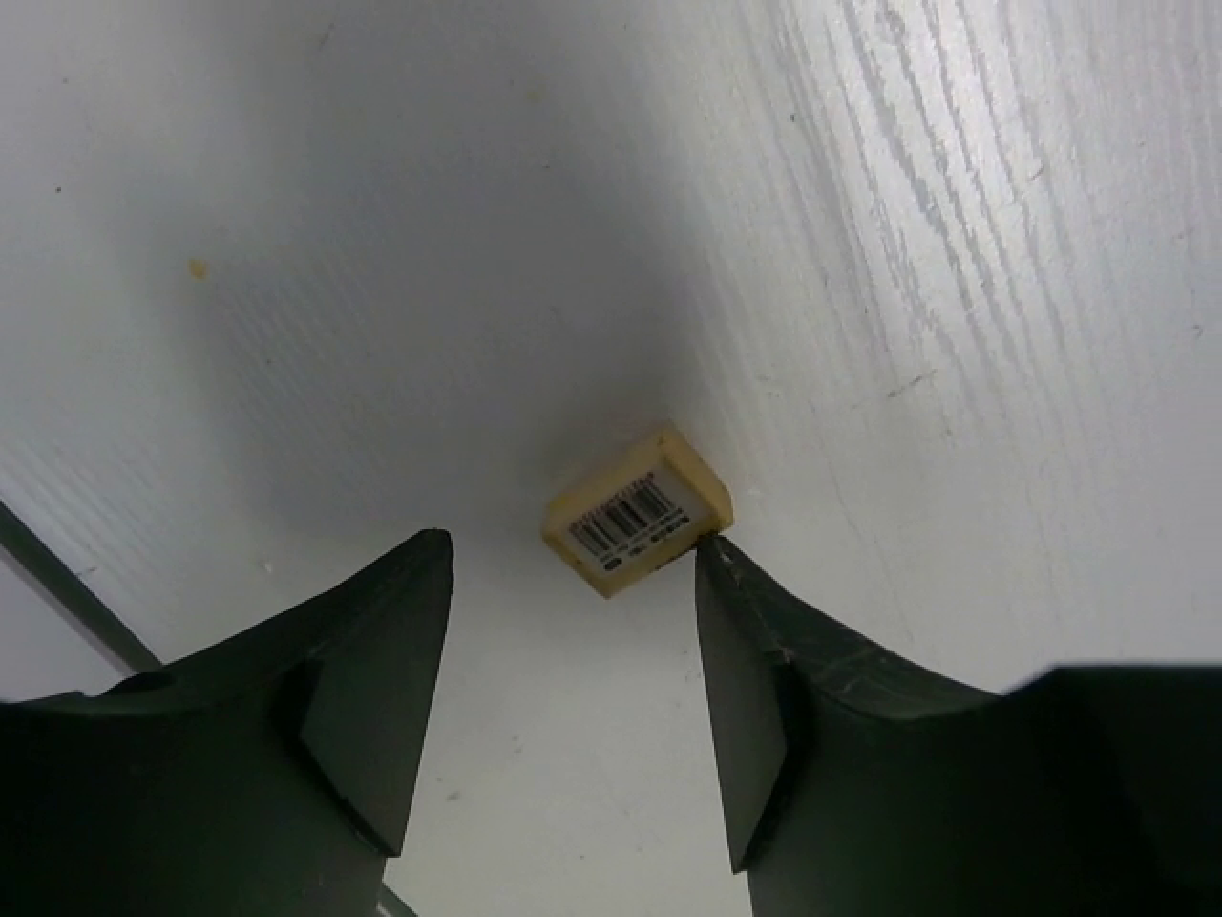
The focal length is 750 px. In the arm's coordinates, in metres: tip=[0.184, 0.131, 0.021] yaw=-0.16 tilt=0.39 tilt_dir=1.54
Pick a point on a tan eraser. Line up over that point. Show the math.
Tan eraser: at (638, 511)
Where the gripper would land: (570, 546)
Gap right in the picture ≈ 0.013 m
Gap up in the picture ≈ 0.009 m
Picture right, in the arm's axes = (cos(yaw), sin(yaw)) = (cos(-0.16), sin(-0.16)) = (0.987, -0.159)
Picture up, in the arm's axes = (-sin(yaw), cos(yaw)) = (0.159, 0.987)
Move = gap right × picture right + gap up × picture up = 0.013 × (0.987, -0.159) + 0.009 × (0.159, 0.987) = (0.014, 0.007) m
Goal = tip + move = (0.184, 0.131) + (0.014, 0.007) = (0.198, 0.138) m
Distance to move = √(0.014² + 0.007²) = 0.016 m
Already lined up (within 0.02 m)? 0.016 < 0.02, so yes
